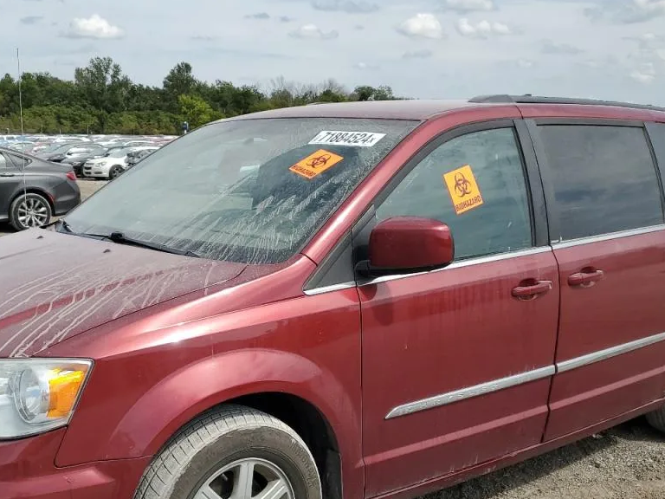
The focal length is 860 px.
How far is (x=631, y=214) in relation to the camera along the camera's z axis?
421cm

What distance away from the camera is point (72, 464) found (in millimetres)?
2396

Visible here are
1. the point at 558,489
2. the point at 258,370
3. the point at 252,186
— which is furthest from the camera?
the point at 558,489

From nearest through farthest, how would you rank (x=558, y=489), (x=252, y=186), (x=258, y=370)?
(x=258, y=370) < (x=252, y=186) < (x=558, y=489)

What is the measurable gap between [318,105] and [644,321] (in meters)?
1.87

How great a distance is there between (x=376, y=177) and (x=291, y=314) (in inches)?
26.9

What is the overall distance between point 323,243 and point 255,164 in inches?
29.4

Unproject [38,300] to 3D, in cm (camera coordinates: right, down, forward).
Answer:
(-96, 16, 274)

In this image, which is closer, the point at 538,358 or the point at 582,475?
the point at 538,358

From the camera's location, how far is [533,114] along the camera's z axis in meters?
3.90

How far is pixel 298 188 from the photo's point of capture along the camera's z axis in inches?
131

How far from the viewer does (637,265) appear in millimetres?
4107

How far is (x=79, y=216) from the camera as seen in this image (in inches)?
155

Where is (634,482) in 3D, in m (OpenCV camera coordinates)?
(1.48, 1.15, 4.32)

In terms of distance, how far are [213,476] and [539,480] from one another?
2.19 meters

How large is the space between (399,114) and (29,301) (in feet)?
5.62

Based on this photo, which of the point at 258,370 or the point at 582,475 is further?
the point at 582,475

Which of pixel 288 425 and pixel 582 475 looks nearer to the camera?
pixel 288 425

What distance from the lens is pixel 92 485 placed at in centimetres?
241

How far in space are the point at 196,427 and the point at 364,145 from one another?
53.1 inches

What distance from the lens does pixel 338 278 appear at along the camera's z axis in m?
2.99

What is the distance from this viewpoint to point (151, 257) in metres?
3.11

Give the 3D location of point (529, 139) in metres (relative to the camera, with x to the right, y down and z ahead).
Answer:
(0.85, -0.47, 3.82)
